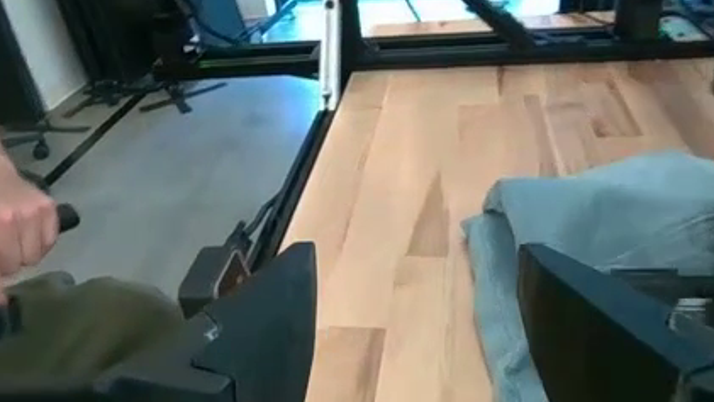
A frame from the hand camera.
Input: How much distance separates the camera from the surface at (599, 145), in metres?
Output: 0.521m
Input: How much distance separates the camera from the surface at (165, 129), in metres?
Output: 2.640m
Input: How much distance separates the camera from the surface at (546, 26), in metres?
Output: 0.732m
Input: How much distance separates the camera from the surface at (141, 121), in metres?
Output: 2.754m
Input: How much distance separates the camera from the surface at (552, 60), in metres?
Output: 0.679m
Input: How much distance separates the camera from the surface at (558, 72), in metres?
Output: 0.657m
